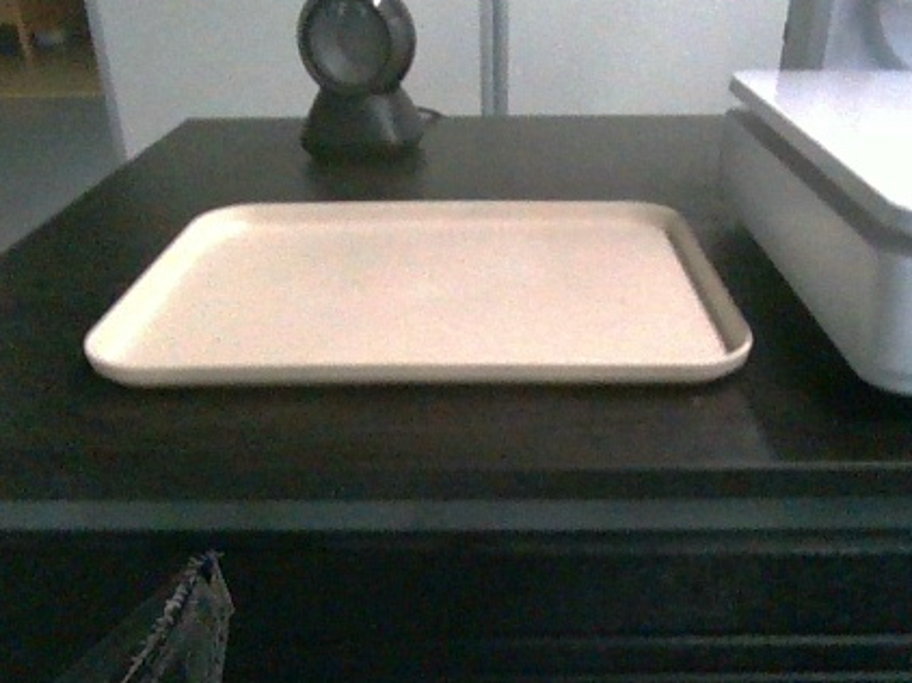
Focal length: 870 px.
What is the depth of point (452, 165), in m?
0.687
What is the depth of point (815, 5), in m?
0.625
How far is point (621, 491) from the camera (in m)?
0.331
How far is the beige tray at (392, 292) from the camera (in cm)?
44.3
